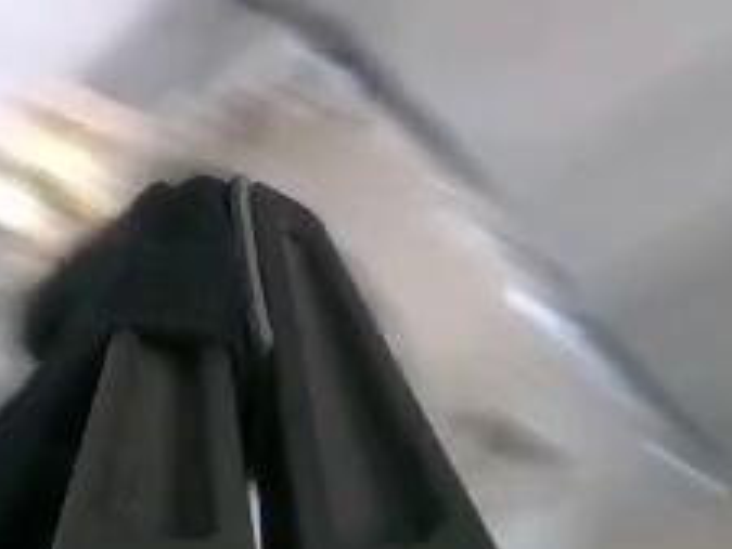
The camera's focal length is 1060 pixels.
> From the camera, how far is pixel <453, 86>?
Its depth is about 1680 mm.
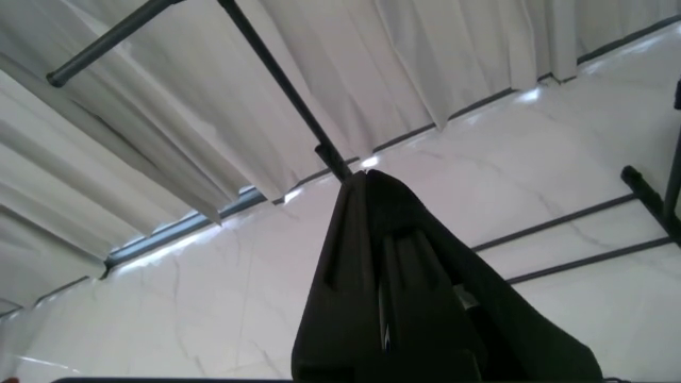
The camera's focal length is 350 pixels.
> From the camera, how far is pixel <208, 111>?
Its depth is about 1543 mm.
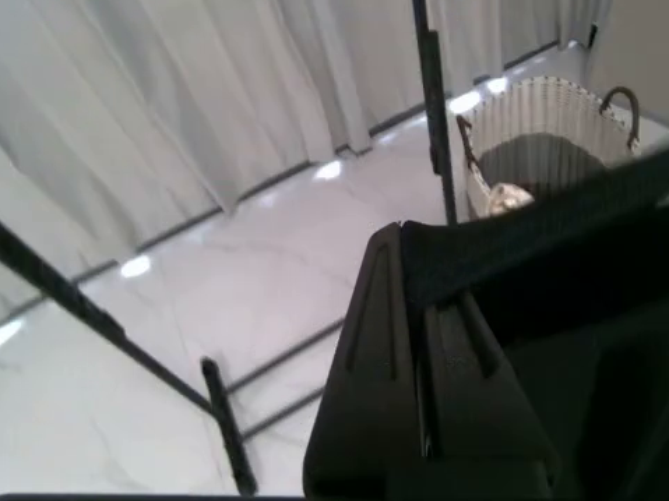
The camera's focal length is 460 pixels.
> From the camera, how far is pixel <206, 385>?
Its depth is about 1277 mm.
